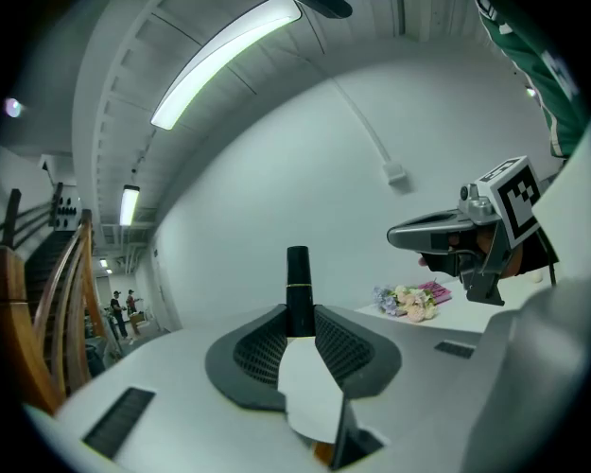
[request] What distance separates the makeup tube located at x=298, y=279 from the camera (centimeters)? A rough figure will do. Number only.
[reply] 11
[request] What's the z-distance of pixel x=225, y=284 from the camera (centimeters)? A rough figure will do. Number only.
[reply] 108
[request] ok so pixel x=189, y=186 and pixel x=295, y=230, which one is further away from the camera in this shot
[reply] pixel x=189, y=186
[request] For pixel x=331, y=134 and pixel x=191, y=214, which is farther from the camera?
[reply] pixel x=191, y=214
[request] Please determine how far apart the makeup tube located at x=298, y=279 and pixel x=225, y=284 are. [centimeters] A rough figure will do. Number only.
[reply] 119
